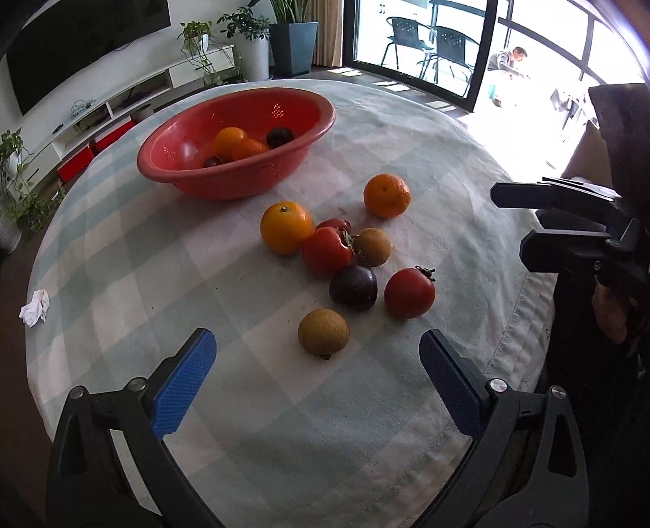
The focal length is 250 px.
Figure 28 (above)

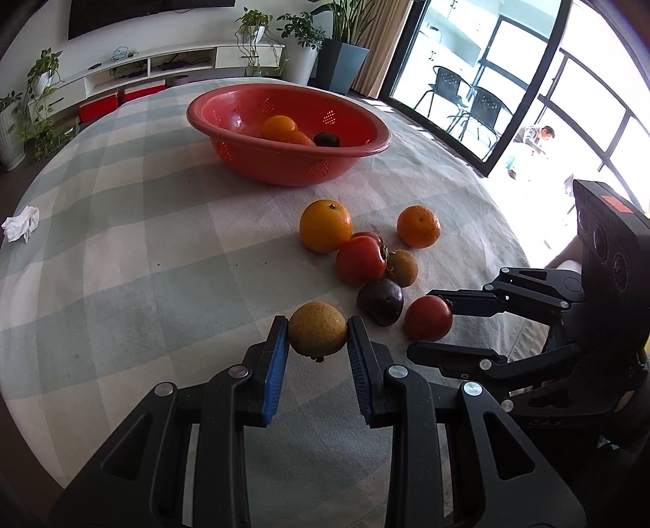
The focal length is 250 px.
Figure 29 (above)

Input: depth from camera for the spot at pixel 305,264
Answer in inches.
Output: About 6.8 inches.
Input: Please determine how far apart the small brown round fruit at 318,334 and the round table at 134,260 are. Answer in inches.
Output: Looks like 5.2 inches.
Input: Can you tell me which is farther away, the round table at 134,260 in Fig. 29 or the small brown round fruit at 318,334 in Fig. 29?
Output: The round table is more distant.
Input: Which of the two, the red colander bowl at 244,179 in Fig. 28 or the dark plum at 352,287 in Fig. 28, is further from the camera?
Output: Probably the red colander bowl.
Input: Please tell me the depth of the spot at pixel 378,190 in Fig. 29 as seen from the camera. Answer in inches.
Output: The camera is 10.0 inches from the spot at pixel 378,190 in Fig. 29.
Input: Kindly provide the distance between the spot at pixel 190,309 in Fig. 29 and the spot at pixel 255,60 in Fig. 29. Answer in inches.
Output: They're about 79.2 inches apart.
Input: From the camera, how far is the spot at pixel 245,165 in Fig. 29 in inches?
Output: The camera is 7.3 inches from the spot at pixel 245,165 in Fig. 29.
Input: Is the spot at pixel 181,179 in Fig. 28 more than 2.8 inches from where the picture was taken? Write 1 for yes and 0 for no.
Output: 1
